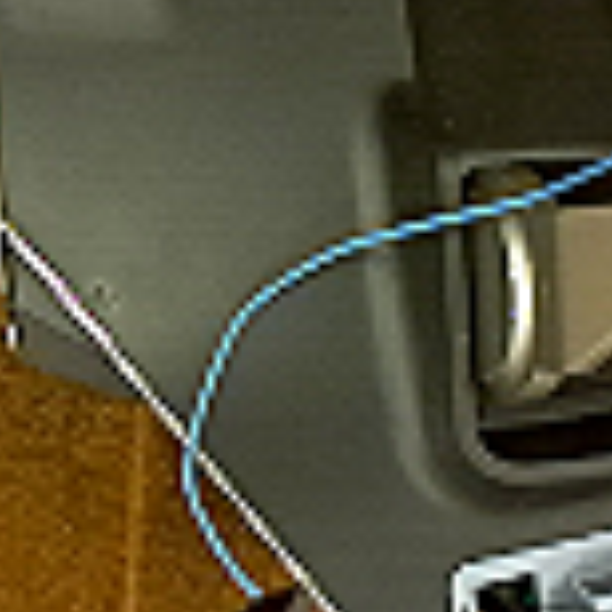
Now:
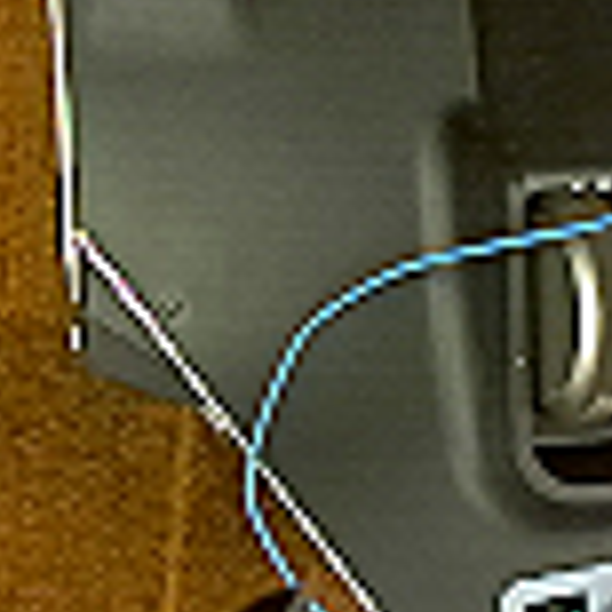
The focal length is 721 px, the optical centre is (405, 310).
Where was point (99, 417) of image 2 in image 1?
[50, 417]
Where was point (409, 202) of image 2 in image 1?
[345, 185]
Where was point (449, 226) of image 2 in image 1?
[385, 208]
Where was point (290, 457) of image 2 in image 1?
[231, 448]
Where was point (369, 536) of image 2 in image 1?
[314, 525]
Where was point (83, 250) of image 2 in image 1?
[11, 242]
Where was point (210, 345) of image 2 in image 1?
[145, 336]
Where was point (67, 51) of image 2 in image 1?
out of view
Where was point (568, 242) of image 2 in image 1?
[502, 218]
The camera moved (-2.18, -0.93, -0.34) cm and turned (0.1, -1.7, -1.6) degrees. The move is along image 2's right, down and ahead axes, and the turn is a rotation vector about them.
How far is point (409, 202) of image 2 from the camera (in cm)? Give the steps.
In image 1: (345, 185)
Lens distortion: small
Corrected for the turn = (345, 185) rotated by (-0.1, 1.7, 1.6) degrees = (370, 185)
Parallax in x = 370 − 409 = -39 px
Pixels from centre = 370 − 405 = -35 px
Depth = (focal length × move right − pixels from centre × move ahead) / parallax = (721 × (-2.18) − (-35) × (-0.34)) / (-39) = (-1571.78 − 11.9) / (-39) = -1583.68 / (-39) = 40.6 cm
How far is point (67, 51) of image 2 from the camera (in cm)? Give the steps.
In image 1: out of view, so can't triangulate
Depth ≈ 36.9 cm
